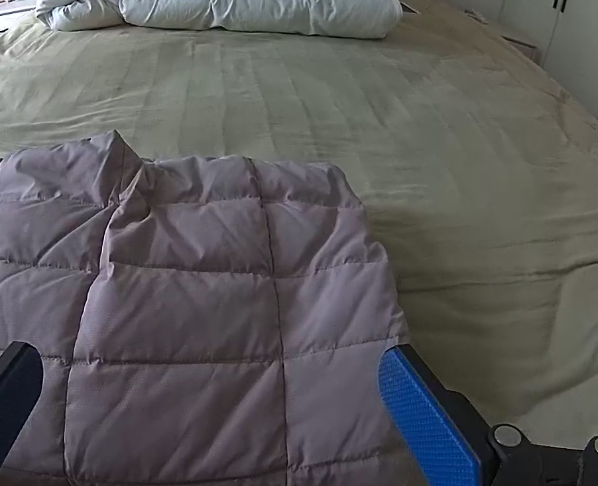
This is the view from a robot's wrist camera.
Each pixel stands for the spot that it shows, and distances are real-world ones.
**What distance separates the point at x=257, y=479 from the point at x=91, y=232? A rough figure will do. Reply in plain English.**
Roughly 218 mm.

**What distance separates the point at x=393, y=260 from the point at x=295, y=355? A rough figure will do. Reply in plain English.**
Roughly 213 mm.

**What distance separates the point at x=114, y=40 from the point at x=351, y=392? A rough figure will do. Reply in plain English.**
Roughly 908 mm.

